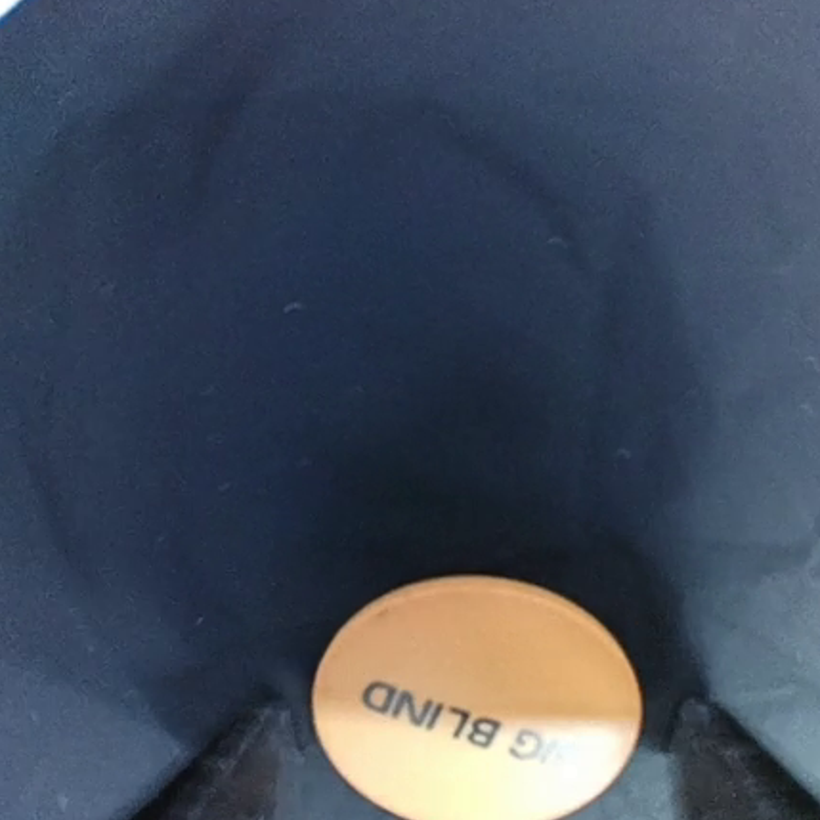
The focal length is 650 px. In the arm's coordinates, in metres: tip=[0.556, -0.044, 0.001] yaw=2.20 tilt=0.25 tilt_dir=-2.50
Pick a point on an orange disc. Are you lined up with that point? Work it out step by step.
Orange disc: pixel (478, 706)
Spot straight below the gripper: (483, 737)
Offset right in the image ~ 0.000 m
Offset up in the image ~ 0.010 m
Image right, in the arm's axes = (cos(yaw), sin(yaw)) = (cos(2.20), sin(2.20)) = (-0.589, 0.808)
Image up, in the arm's axes = (-sin(yaw), cos(yaw)) = (-0.808, -0.589)
Move = offset right * image right + offset up * image up = 0.000 * (-0.589, 0.808) + 0.010 * (-0.808, -0.589) = (-0.008, -0.006) m
Target = tip + move = (0.556, -0.044) + (-0.008, -0.006) = (0.548, -0.050) m
Distance to move = sqrt((-0.008)**2 + (-0.006)**2) = 0.010 m
Lined up (within 0.02 m)? 0.010 < 0.02, so yes
